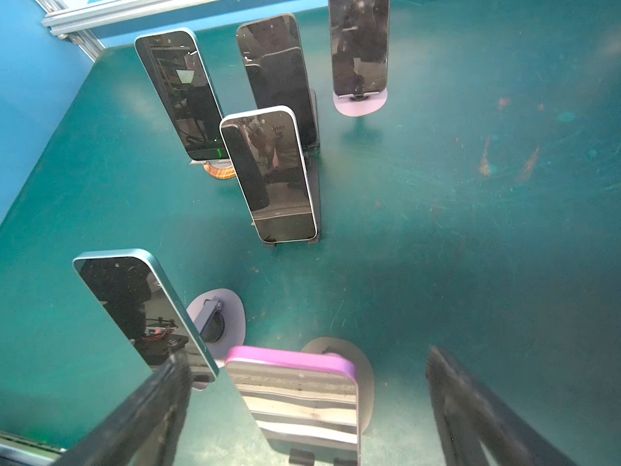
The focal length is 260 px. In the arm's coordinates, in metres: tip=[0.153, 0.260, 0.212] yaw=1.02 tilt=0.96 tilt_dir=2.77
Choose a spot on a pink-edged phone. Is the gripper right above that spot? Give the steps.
Pink-edged phone: pixel (300, 399)
Spot straight below the gripper: (320, 362)
Error right in the image ≈ -0.018 m
Error up in the image ≈ -0.018 m
Image right, in the arm's axes = (cos(yaw), sin(yaw)) = (cos(1.02), sin(1.02)) = (0.523, 0.852)
Image up, in the arm's axes = (-sin(yaw), cos(yaw)) = (-0.852, 0.523)
Move = error right × image right + error up × image up = -0.018 × (0.523, 0.852) + (-0.018) × (-0.852, 0.523) = (0.006, -0.025) m
Goal = tip + move = (0.153, 0.260) + (0.006, -0.025) = (0.159, 0.235) m
Length of the move = √(0.006² + (-0.025)²) = 0.026 m
Lined up (within 0.02 m)? 0.026 ≥ 0.02, so no
